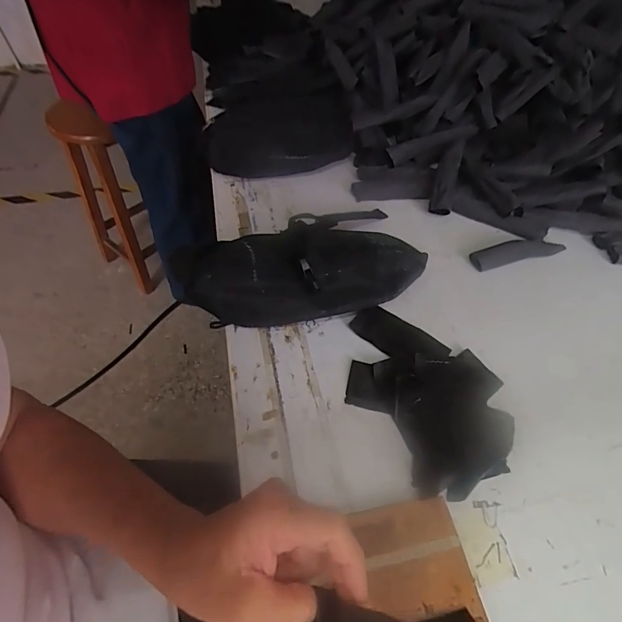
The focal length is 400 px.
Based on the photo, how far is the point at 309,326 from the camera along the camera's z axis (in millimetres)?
496

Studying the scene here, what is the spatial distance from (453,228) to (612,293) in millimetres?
230

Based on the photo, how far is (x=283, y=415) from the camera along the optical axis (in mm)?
429

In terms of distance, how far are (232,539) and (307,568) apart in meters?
0.054

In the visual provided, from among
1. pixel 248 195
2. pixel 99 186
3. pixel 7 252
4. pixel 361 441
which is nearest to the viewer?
pixel 361 441

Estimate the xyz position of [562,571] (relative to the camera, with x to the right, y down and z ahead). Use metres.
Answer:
(0.220, 0.227, 0.347)

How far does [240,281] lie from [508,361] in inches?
12.83

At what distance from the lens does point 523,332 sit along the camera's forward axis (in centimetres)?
49.5

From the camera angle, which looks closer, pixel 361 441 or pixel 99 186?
pixel 361 441

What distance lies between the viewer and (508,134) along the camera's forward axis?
0.664 m

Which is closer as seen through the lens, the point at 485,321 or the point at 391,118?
the point at 485,321

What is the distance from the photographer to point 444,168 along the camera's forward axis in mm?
653

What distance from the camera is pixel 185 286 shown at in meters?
0.436

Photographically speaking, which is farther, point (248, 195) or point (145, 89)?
point (145, 89)

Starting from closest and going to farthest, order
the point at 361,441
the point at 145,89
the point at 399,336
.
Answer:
the point at 361,441 → the point at 399,336 → the point at 145,89

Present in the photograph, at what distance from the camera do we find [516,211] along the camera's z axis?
0.608 metres

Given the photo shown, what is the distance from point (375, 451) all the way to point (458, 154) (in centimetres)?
50.6

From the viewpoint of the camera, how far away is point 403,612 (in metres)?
0.317

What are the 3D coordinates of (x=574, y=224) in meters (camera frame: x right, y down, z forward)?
(0.401, -0.132, 0.605)

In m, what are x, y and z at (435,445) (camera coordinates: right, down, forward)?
(0.125, 0.135, 0.399)

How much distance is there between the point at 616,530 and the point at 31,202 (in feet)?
7.731

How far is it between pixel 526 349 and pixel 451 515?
22.5cm

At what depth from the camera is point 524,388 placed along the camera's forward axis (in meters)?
0.452
